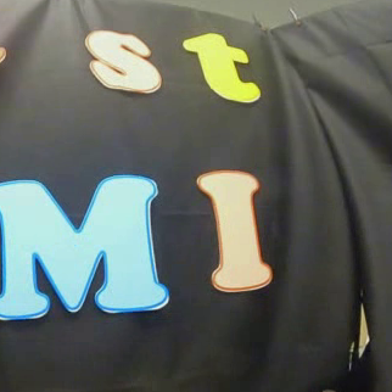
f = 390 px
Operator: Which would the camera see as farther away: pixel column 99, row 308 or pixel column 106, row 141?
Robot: pixel column 106, row 141
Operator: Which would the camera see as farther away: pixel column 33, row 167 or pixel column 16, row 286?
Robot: pixel column 33, row 167
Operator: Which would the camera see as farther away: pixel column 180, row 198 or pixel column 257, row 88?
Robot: pixel column 257, row 88
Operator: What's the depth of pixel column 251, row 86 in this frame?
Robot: 1.147 m
